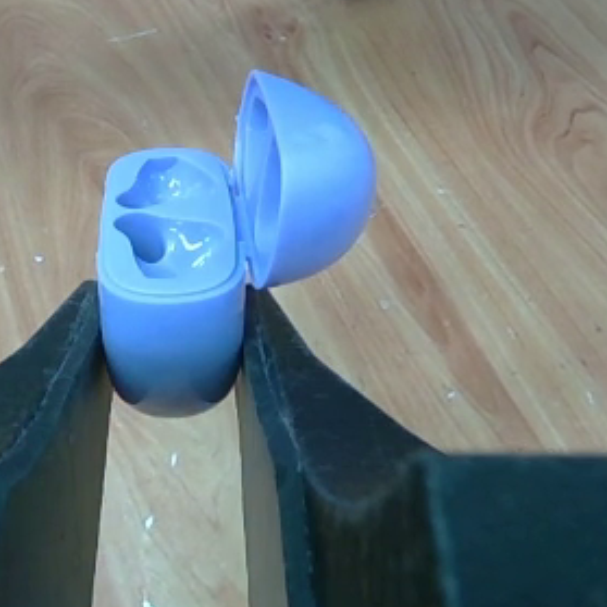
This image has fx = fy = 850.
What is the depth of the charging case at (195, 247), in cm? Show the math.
Physical size ≈ 4.6 cm
Edge pixels: (106, 353), (323, 98)
Size in the image = √((323 - 106)² + (353 - 98)²) = 335 px
Depth = focal length × physical size / size in the image = 850 × 4.6 / 335 = 11.7 cm
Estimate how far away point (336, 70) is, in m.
0.373
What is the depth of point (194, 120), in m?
0.362
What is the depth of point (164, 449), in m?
0.280
